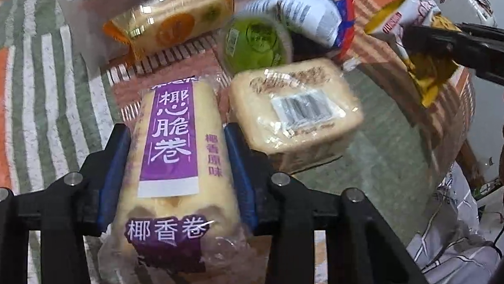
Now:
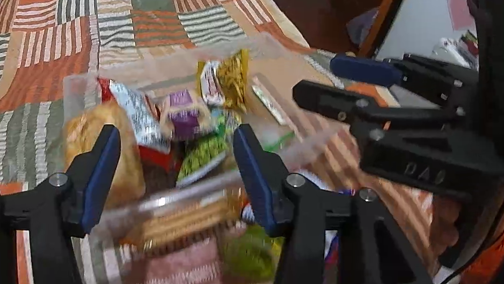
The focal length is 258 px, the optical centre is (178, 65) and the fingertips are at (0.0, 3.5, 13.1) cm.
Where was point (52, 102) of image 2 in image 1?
out of view
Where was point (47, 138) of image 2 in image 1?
[36, 4]
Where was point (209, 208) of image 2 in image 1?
out of view
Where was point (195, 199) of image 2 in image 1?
out of view
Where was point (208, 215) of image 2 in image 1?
out of view
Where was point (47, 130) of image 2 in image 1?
out of view
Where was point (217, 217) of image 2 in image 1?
out of view
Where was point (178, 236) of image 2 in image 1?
[168, 18]
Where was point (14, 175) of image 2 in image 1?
[1, 43]
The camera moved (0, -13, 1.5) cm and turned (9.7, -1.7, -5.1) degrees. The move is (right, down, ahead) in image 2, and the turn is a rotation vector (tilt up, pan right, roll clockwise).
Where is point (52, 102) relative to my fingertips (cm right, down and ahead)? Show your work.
In image 1: out of view, so can't triangulate
Depth: about 32.6 cm
Right of the camera: about -17.4 cm
Down from the camera: about 5.2 cm
Offset = (right, down, depth) - fingertips = (-17.4, 5.2, 32.6) - (0.0, 3.5, 13.1) = (-17.4, 1.7, 19.5) cm
Between the fingers? no
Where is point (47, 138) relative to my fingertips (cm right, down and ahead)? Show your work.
In image 1: (36, 4)
Lens distortion: too large to triangulate
Depth: about 27.8 cm
Right of the camera: about -16.1 cm
Down from the camera: about 9.0 cm
Offset = (right, down, depth) - fingertips = (-16.1, 9.0, 27.8) - (0.0, 3.5, 13.1) = (-16.1, 5.5, 14.7) cm
Between the fingers? no
